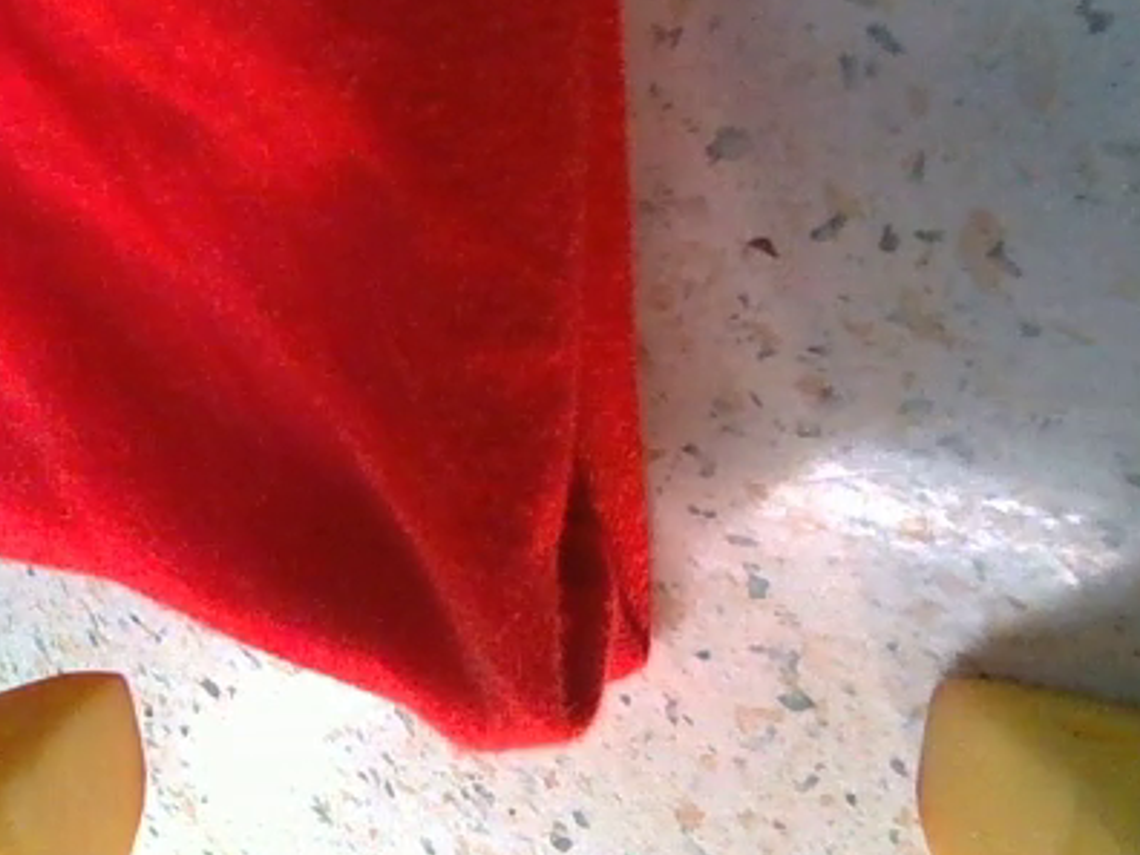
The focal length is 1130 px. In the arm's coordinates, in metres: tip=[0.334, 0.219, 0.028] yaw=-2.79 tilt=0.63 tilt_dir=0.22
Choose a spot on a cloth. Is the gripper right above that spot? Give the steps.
Cloth: at (110, 84)
Where the gripper would land: (618, 642)
Gap right in the image ≈ -0.035 m
Gap up in the image ≈ 0.051 m
Image right, in the arm's axes = (cos(yaw), sin(yaw)) = (cos(-2.79), sin(-2.79)) = (-0.939, -0.344)
Image up, in the arm's axes = (-sin(yaw), cos(yaw)) = (0.344, -0.939)
Move = gap right × image right + gap up × image up = -0.035 × (-0.939, -0.344) + 0.051 × (0.344, -0.939) = (0.050, -0.036) m
Target = tip + move = (0.334, 0.219) + (0.050, -0.036) = (0.384, 0.183) m
Distance to move = √(0.050² + (-0.036)²) = 0.062 m
Lined up (within 0.02 m)? 0.062 ≥ 0.02, so no
